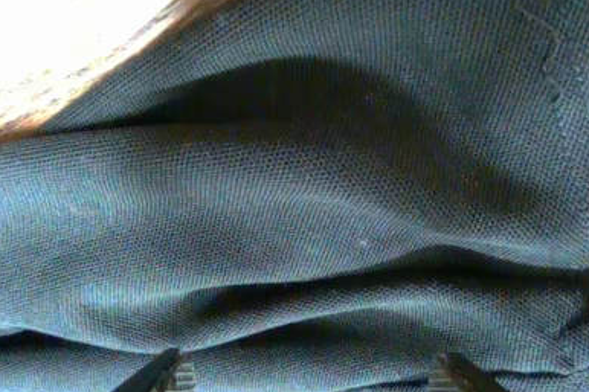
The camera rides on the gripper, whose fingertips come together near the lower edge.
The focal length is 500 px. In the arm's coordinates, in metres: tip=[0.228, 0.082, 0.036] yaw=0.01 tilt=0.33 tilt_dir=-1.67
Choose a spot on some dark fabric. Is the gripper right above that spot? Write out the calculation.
Dark fabric: at (356, 189)
Where the gripper would land: (314, 270)
Offset right in the picture ≈ 0.007 m
Offset up in the picture ≈ 0.024 m
Picture right, in the arm's axes = (cos(yaw), sin(yaw)) = (cos(0.01), sin(0.01)) = (1.000, 0.010)
Picture up, in the arm's axes = (-sin(yaw), cos(yaw)) = (-0.010, 1.000)
Move = offset right × picture right + offset up × picture up = 0.007 × (1.000, 0.010) + 0.024 × (-0.010, 1.000) = (0.007, 0.024) m
Goal = tip + move = (0.228, 0.082) + (0.007, 0.024) = (0.235, 0.106) m
Distance to move = √(0.007² + 0.024²) = 0.025 m
Lined up (within 0.02 m)? 0.025 ≥ 0.02, so no
